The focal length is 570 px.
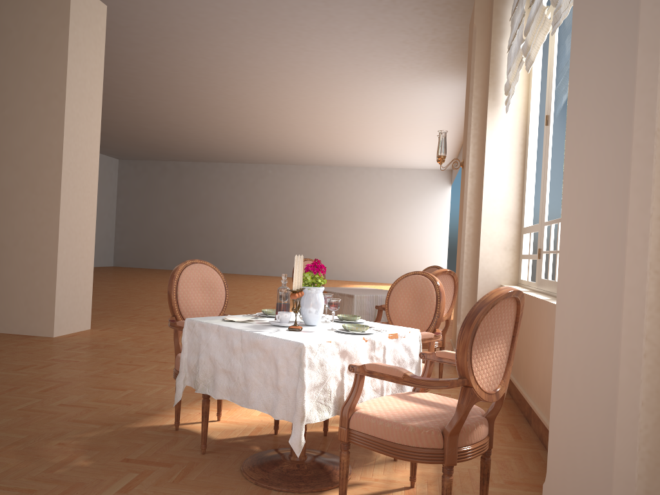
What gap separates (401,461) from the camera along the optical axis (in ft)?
9.25

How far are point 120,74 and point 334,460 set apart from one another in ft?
31.2

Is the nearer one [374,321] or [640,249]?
[640,249]

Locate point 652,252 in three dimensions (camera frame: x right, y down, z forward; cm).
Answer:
(60, 0, 107)

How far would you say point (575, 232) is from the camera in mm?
1472

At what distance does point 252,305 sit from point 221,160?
11.5m

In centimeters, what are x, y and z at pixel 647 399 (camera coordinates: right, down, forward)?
(59, 27, 107)

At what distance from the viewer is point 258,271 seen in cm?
2055

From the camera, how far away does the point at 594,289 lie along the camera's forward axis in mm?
1291

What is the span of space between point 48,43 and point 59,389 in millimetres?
3753

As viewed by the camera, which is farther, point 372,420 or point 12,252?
point 12,252

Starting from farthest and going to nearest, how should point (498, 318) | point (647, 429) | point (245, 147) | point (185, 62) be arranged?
point (245, 147) → point (185, 62) → point (498, 318) → point (647, 429)

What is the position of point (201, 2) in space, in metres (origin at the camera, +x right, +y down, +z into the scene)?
(-1.59, -3.11, 7.06)

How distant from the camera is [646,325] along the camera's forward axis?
107cm

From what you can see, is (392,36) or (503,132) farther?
(392,36)

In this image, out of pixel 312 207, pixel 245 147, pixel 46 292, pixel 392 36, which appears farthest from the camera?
pixel 312 207

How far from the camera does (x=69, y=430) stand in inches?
119

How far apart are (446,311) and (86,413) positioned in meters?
2.63

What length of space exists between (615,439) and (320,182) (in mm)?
19342

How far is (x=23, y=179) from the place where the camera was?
581 centimetres

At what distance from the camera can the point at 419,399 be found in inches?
92.0

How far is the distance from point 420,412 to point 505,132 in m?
3.65

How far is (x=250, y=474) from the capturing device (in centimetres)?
252
